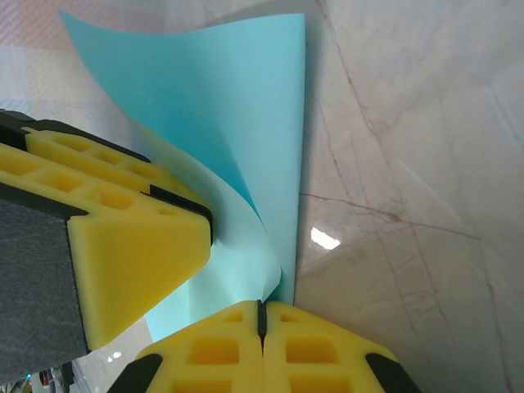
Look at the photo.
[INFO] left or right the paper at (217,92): Left.
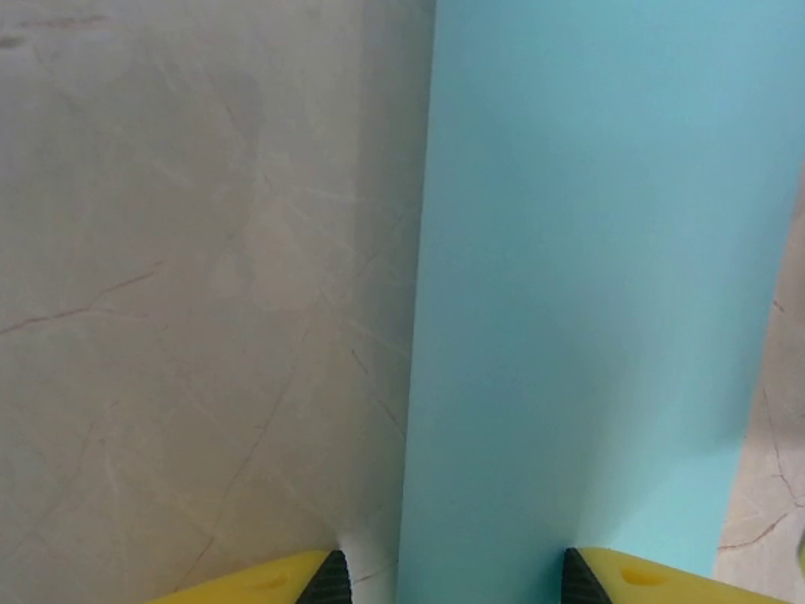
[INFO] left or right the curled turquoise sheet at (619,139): Right.
